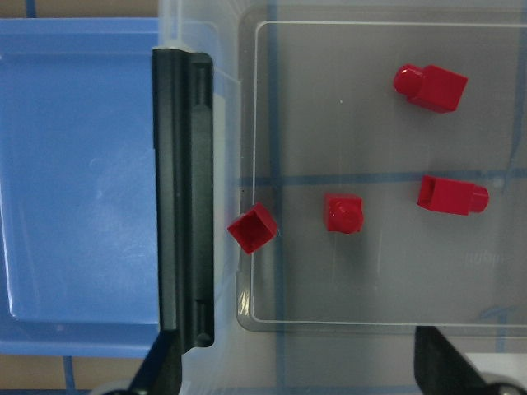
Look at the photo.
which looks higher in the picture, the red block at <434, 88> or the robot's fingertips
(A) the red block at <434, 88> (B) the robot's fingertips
A
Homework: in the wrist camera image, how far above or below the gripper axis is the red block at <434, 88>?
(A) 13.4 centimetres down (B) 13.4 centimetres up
B
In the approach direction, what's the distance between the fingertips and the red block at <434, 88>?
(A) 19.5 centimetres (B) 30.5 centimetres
A
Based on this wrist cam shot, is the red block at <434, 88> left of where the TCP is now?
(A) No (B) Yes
A
